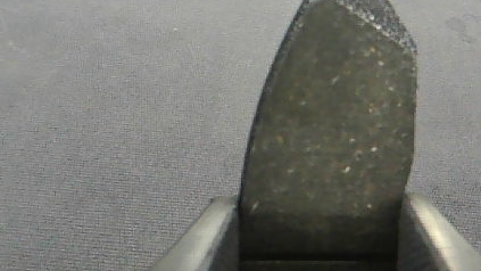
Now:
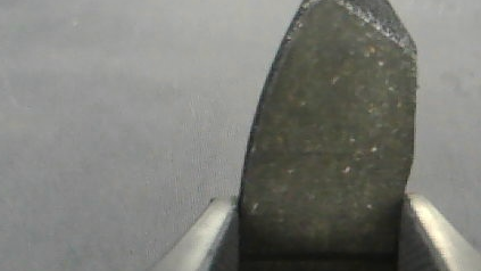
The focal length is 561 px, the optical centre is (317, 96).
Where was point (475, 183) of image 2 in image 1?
[478, 128]
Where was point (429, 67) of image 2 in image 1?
[434, 13]
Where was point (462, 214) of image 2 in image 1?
[464, 158]
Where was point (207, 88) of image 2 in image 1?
[208, 32]
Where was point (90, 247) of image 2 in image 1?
[93, 187]
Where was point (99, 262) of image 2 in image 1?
[102, 202]
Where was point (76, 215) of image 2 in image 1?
[78, 156]
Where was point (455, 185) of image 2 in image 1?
[458, 129]
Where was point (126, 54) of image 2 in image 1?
out of view
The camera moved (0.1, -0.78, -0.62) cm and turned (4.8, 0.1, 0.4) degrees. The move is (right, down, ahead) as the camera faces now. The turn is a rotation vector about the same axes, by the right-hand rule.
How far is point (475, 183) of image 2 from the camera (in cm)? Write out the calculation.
Same point in image 1: (478, 128)
Lens distortion: small
Without the rotation = (478, 128) rotated by (-4.8, -0.1, -0.4) degrees = (479, 174)
Shift in y = 174 - 183 = -9 px, too small to triangulate
Estimated depth ≈ 44.4 cm
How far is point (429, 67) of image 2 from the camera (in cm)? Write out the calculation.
Same point in image 1: (434, 13)
Lens distortion: small
Without the rotation = (434, 13) rotated by (-4.8, -0.1, -0.4) degrees = (432, 60)
Shift in y = 60 - 67 = -7 px, too small to triangulate
Estimated depth ≈ 57.8 cm
